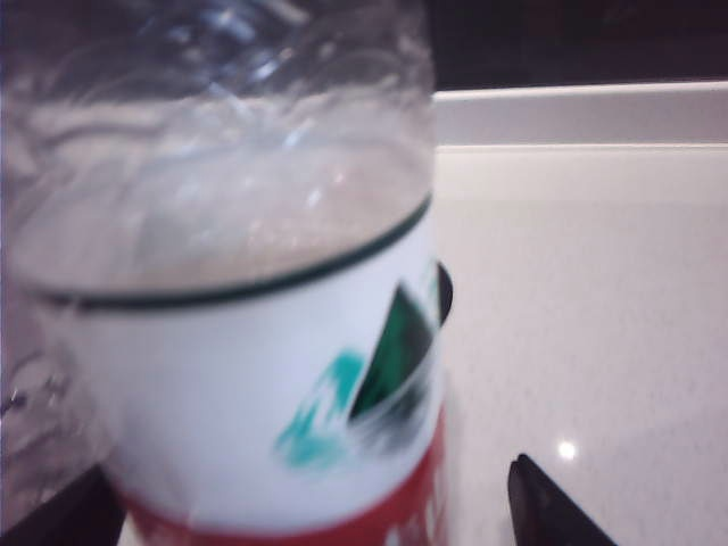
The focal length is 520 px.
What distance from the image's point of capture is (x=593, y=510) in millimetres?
175

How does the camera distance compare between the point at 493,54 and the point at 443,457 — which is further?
the point at 493,54

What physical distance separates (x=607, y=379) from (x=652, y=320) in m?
0.060

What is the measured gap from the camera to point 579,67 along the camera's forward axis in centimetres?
51.3

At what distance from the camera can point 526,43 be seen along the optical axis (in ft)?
1.693

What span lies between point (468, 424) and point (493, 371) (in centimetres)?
3.8

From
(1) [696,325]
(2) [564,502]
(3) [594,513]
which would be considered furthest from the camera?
(1) [696,325]

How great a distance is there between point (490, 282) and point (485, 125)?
0.278 meters

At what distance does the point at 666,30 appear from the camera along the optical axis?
48.0cm

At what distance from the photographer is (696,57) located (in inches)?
18.96

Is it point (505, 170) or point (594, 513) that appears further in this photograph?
point (505, 170)

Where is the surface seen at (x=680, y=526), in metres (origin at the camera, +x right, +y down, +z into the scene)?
(0.100, 0.082, 0.167)

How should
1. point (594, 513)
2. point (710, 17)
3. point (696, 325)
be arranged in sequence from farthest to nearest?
1. point (710, 17)
2. point (696, 325)
3. point (594, 513)

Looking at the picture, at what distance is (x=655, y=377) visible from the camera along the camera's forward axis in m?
0.231

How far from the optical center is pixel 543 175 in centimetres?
48.6

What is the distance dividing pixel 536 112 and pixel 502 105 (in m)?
0.034

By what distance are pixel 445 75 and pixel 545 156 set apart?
13.5cm

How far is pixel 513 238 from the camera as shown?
14.62 inches

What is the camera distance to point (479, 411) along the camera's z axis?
0.723 feet

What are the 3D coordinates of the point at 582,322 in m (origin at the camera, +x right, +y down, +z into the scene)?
(0.112, 0.027, 0.273)

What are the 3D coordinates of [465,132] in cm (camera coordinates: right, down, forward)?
(10.1, -14.7, 54.9)

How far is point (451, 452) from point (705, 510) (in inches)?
3.39
